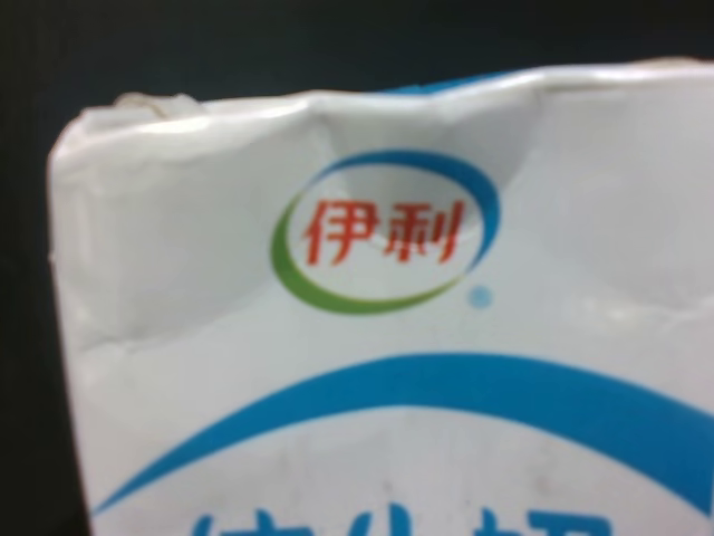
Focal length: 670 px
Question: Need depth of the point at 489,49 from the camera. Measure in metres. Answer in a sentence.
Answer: The distance from the camera to the point at 489,49 is 0.382 m.

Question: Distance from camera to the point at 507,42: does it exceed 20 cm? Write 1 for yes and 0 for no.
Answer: 1

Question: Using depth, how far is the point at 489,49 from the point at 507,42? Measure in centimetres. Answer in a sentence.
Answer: The distance from the point at 489,49 to the point at 507,42 is 1.2 cm.

